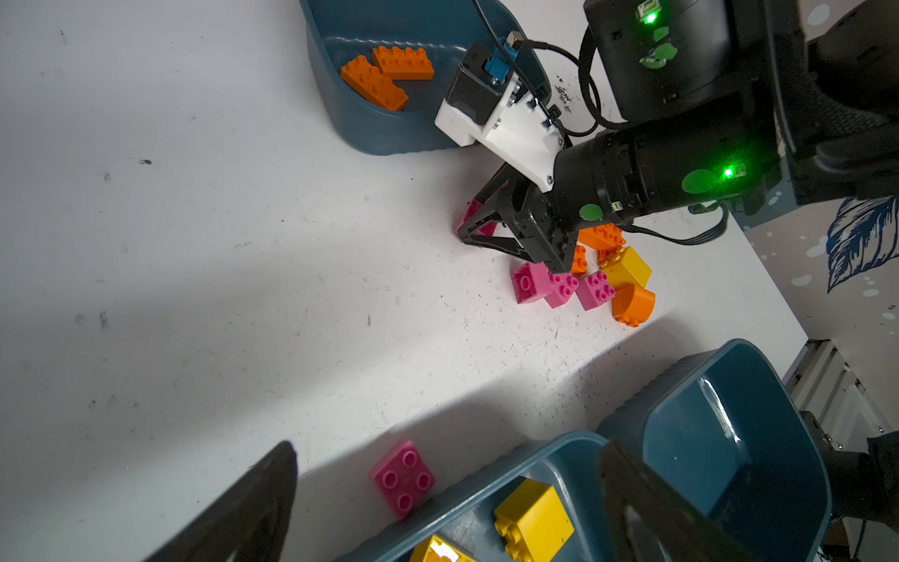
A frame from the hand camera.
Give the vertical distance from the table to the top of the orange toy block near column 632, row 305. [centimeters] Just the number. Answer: 3.1
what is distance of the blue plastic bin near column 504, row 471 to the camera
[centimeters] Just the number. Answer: 19.0
